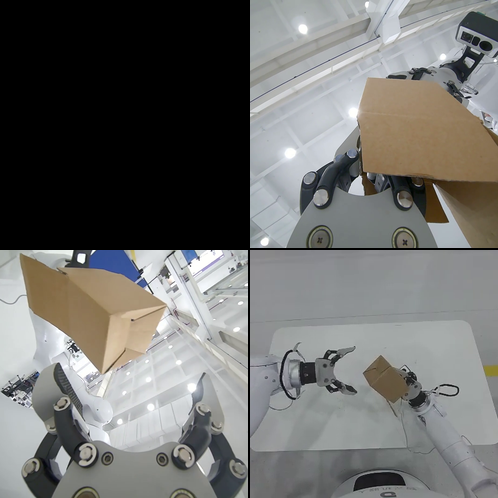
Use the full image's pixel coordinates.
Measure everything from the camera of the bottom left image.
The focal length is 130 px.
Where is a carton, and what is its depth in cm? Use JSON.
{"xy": [87, 314], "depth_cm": 12.5}
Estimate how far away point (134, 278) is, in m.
0.961
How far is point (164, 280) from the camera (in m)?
7.074
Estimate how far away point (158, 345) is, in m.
8.858
